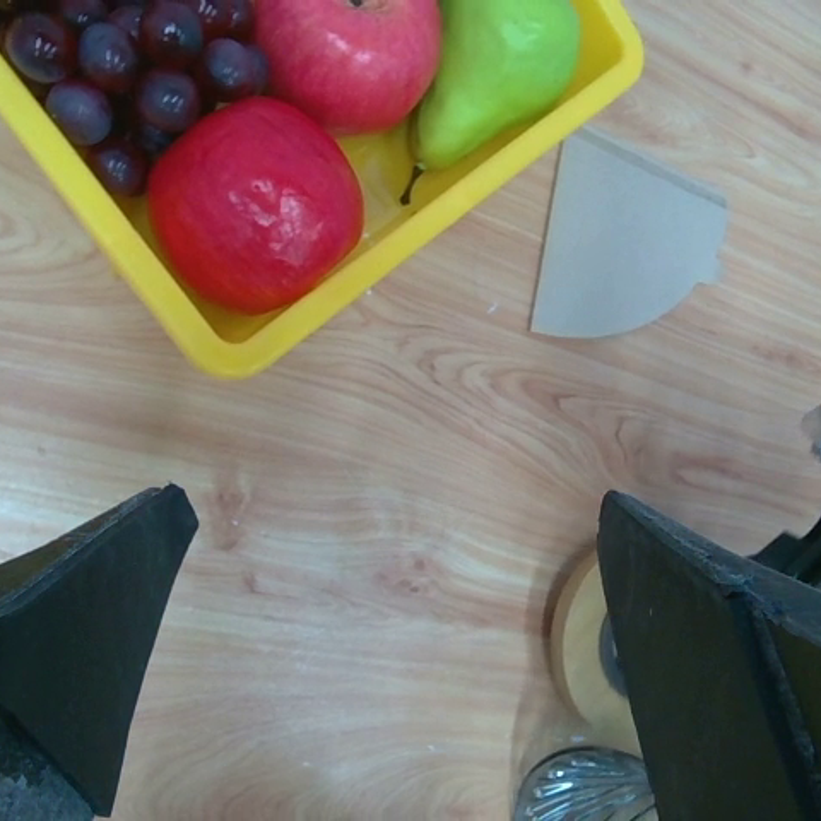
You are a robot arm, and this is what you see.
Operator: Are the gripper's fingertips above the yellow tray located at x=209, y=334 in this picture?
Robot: no
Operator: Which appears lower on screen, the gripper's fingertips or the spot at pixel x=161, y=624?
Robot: the spot at pixel x=161, y=624
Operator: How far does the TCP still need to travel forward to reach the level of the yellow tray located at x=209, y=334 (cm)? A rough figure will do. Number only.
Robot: 10
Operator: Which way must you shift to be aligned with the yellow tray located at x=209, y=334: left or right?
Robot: left
